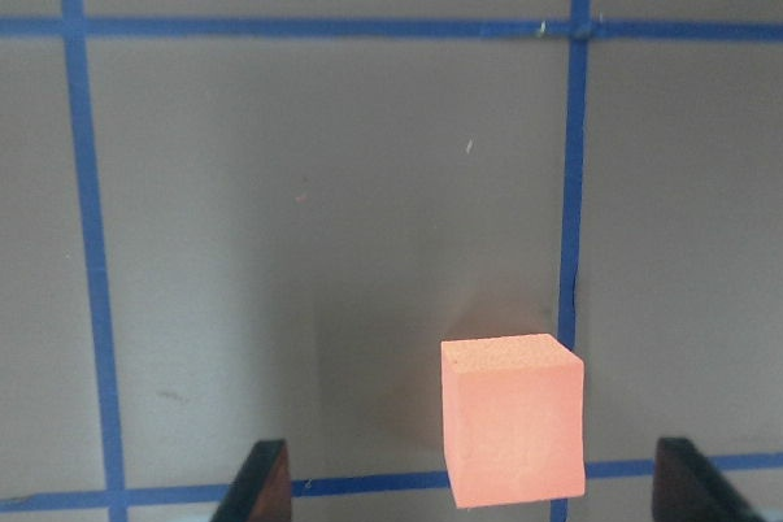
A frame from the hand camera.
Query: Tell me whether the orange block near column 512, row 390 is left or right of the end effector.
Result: right
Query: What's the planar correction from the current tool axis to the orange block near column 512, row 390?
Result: Right 2.6 centimeters, down 2.5 centimeters.
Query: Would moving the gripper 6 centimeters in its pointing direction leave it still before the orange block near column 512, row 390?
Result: Yes.
